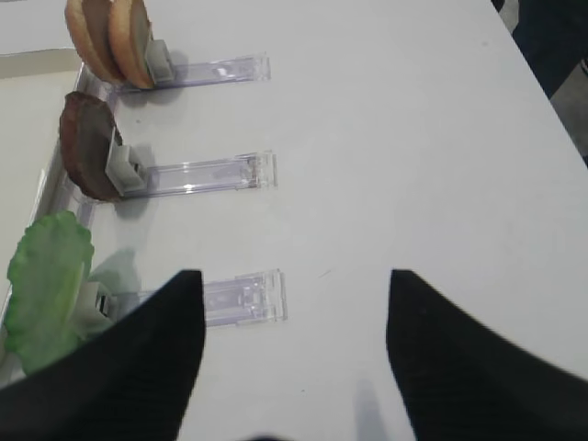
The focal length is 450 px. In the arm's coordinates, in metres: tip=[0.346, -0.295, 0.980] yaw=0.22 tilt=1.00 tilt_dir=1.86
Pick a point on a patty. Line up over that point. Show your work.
Patty: pixel (87, 147)
Where the gripper would land: (323, 430)
Gap right in the picture: about -0.172 m
Gap up in the picture: about 0.188 m
Picture right, in the arm's axes = (cos(yaw), sin(yaw)) = (cos(0.22), sin(0.22)) = (0.976, 0.218)
Picture up, in the arm's axes = (-sin(yaw), cos(yaw)) = (-0.218, 0.976)
Move = gap right * picture right + gap up * picture up = -0.172 * (0.976, 0.218) + 0.188 * (-0.218, 0.976) = (-0.209, 0.146) m
New position = tip + move = (0.346, -0.295) + (-0.209, 0.146) = (0.137, -0.149) m
Length of the move = sqrt((-0.209)^2 + 0.146^2) = 0.255 m
Already lined up (within 0.02 m)? 0.255 >= 0.02, so no
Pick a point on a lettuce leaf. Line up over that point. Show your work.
Lettuce leaf: pixel (47, 286)
Where the gripper would land: (323, 430)
Gap right in the picture: about -0.166 m
Gap up in the picture: about 0.071 m
Picture right, in the arm's axes = (cos(yaw), sin(yaw)) = (cos(0.22), sin(0.22)) = (0.976, 0.218)
Picture up, in the arm's axes = (-sin(yaw), cos(yaw)) = (-0.218, 0.976)
Move = gap right * picture right + gap up * picture up = -0.166 * (0.976, 0.218) + 0.071 * (-0.218, 0.976) = (-0.177, 0.033) m
New position = tip + move = (0.346, -0.295) + (-0.177, 0.033) = (0.169, -0.262) m
Length of the move = sqrt((-0.177)^2 + 0.033^2) = 0.180 m
Already lined up (within 0.02 m)? 0.180 >= 0.02, so no
